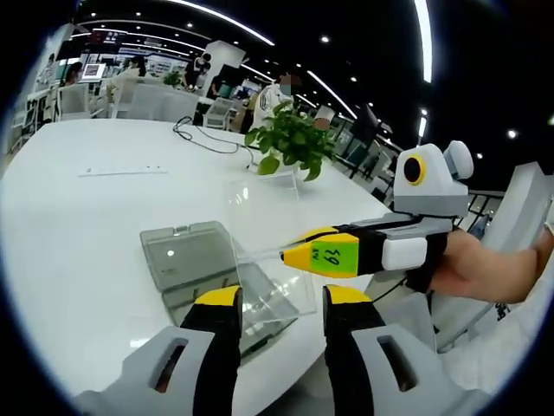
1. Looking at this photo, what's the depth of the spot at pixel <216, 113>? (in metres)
around 2.445 metres
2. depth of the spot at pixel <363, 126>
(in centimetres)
around 178.0 centimetres
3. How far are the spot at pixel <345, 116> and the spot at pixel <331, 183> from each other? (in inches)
around 190.6 inches
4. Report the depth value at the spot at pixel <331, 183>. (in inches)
around 46.3 inches
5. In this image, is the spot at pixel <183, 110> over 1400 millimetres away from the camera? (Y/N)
N
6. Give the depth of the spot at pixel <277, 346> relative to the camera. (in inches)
around 8.4 inches
